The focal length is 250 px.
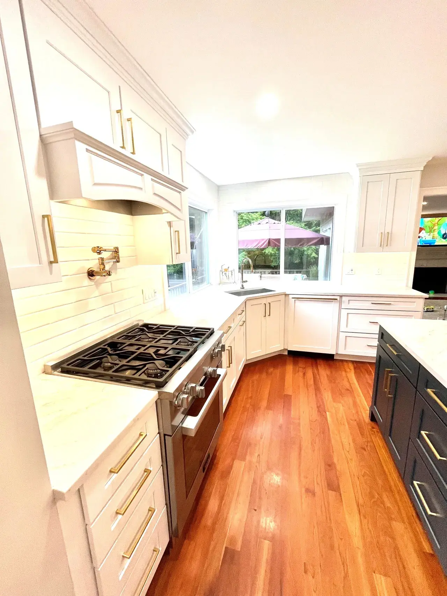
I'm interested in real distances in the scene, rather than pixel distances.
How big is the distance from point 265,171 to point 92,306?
8.93 feet

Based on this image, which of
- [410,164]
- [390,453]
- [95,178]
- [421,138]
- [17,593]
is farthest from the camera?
[410,164]

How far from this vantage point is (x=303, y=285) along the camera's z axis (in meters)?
3.58

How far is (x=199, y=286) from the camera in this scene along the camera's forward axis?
11.3 ft

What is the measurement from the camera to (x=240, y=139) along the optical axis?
2.18 meters

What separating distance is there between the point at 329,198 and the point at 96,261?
3132 mm

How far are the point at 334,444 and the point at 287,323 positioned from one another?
162 centimetres

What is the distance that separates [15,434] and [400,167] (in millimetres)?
3758

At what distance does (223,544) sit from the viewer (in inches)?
48.9

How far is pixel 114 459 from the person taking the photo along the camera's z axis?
2.53 feet

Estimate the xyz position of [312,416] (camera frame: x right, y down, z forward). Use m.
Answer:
(0.79, 1.04, 2.18)

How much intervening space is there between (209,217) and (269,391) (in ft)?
8.36

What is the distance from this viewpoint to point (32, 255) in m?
0.80

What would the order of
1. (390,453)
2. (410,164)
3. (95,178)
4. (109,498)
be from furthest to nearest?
(410,164), (390,453), (95,178), (109,498)

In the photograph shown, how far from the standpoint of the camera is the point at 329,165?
296 centimetres

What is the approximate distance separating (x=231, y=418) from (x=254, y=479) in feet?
1.94

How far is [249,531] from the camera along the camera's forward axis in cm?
130

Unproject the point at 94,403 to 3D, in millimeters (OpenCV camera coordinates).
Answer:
(-472, 387, 899)

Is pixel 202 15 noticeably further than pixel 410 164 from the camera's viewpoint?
No

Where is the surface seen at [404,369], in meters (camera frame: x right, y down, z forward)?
(1.09, 0.43, 1.48)

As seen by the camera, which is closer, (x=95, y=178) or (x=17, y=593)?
(x=17, y=593)

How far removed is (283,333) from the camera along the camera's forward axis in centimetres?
331

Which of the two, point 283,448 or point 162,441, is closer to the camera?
point 162,441
